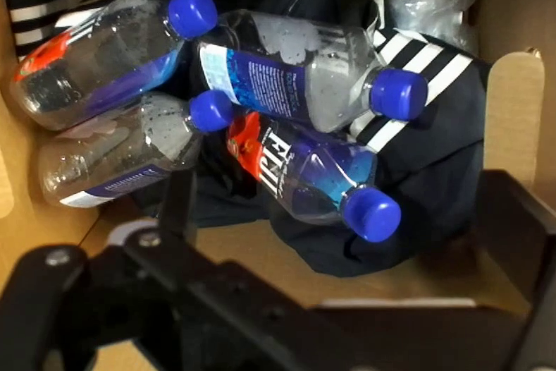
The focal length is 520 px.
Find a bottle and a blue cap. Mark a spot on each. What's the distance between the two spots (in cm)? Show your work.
Bottle: pixel (106, 61), depth ≈ 36.9 cm
Blue cap: pixel (191, 7), depth ≈ 34.7 cm
Gap in the image plane ≈ 7.1 cm
Depth gap = 36.9 - 34.7 = 2.2 cm
Distance = √(gap in the image plane² + depth gap²) = √(7.1² + 2.2²) = 7.4 cm
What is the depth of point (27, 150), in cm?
45.5
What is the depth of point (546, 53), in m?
0.28
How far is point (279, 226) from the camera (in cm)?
44.6
